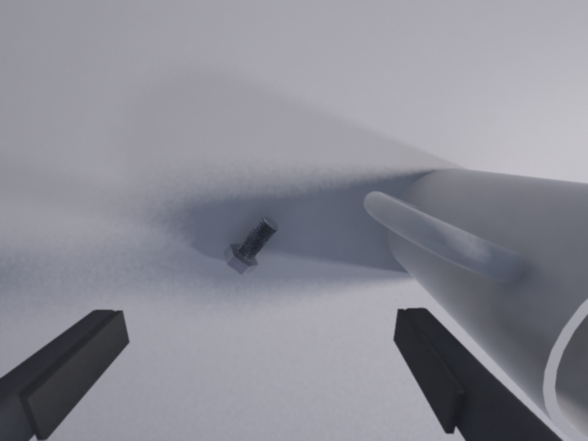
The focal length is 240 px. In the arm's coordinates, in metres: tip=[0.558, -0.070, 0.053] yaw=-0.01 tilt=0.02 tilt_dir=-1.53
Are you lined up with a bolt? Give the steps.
Bolt: at (250, 247)
Going straight down, the gripper lands at: (274, 247)
Error right in the image ≈ -0.013 m
Error up in the image ≈ 0.007 m
Image right, in the arm's axes = (cos(yaw), sin(yaw)) = (cos(-0.01), sin(-0.01)) = (1.000, -0.010)
Image up, in the arm's axes = (-sin(yaw), cos(yaw)) = (0.010, 1.000)
Move = error right × image right + error up × image up = -0.013 × (1.000, -0.010) + 0.007 × (0.010, 1.000) = (-0.013, 0.007) m
Target = tip + move = (0.558, -0.070) + (-0.013, 0.007) = (0.545, -0.063) m
Length of the move = √((-0.013)² + 0.007²) = 0.015 m
Lined up (within 0.02 m)? 0.015 < 0.02, so yes
